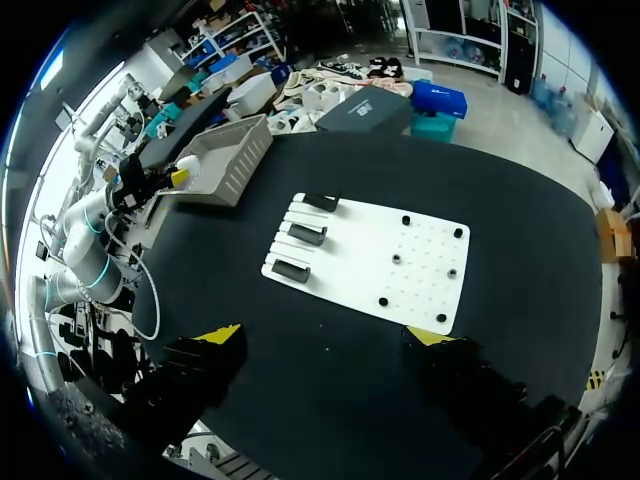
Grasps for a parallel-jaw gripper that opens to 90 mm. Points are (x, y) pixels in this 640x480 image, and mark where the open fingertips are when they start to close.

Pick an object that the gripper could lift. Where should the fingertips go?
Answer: [[306, 250], [316, 226]]

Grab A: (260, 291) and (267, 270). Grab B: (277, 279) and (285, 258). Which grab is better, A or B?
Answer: B

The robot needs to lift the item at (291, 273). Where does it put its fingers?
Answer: [[290, 287], [300, 260]]

